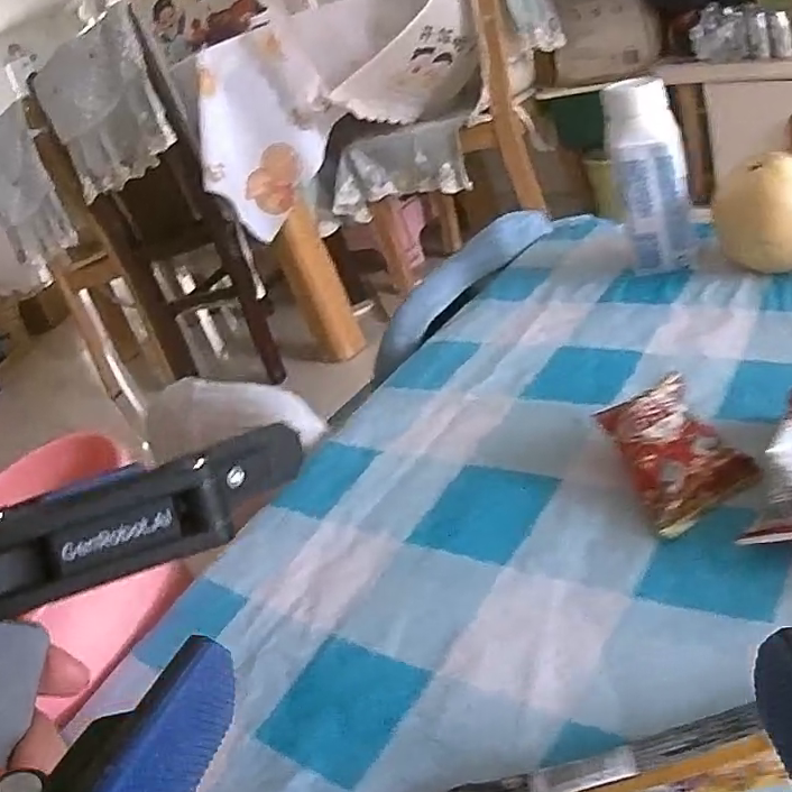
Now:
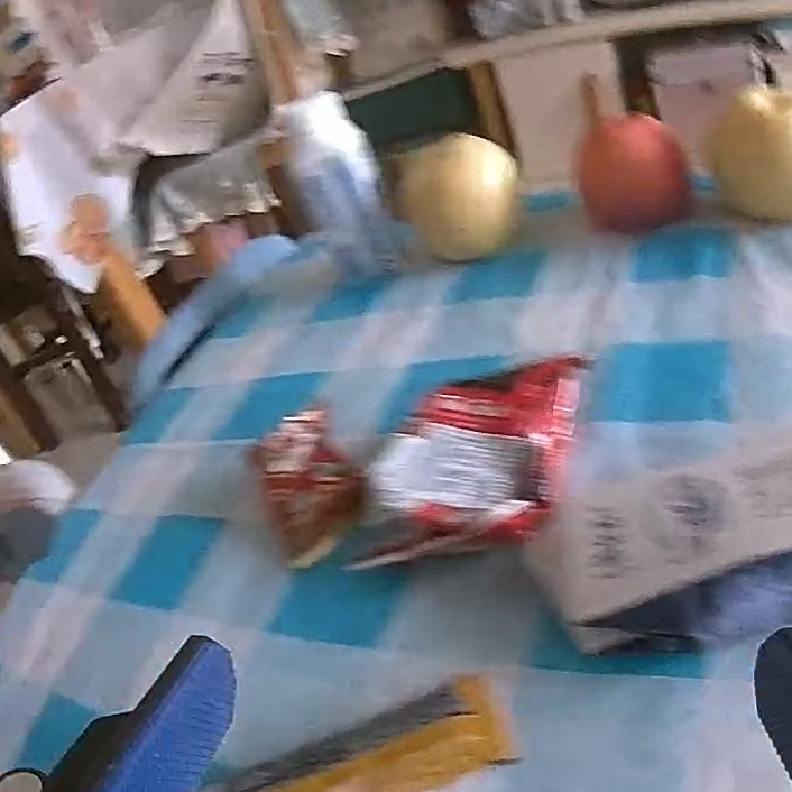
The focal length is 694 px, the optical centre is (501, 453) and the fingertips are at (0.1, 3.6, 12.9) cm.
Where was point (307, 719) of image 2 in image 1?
[701, 687]
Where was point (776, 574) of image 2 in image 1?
out of view
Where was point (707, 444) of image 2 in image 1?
out of view
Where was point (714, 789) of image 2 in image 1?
out of view
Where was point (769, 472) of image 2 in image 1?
out of view
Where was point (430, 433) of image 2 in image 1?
out of view
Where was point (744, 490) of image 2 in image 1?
out of view
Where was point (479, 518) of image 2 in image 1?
out of view
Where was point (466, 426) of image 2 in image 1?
out of view
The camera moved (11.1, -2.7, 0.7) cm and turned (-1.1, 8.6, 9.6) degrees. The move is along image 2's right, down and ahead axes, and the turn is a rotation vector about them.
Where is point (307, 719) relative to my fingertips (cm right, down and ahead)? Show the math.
Same point in image 1: (701, 687)
Lens distortion: too large to triangulate
Depth ≈ 21.8 cm
Right of the camera ≈ -6.6 cm
Down from the camera ≈ 9.1 cm
Offset = (right, down, depth) - fingertips = (-6.6, 9.1, 21.8) - (0.1, 3.6, 12.9) = (-6.7, 5.5, 8.9) cm
Between the fingers? no
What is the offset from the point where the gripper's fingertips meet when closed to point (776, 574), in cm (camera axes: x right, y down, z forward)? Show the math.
Same point in image 1: out of view, so can't triangulate
Depth ≈ 17.8 cm
Right of the camera ≈ 7.6 cm
Down from the camera ≈ 3.3 cm
Offset = (right, down, depth) - fingertips = (7.6, 3.3, 17.8) - (0.1, 3.6, 12.9) = (7.5, -0.3, 4.9) cm
Between the fingers? no
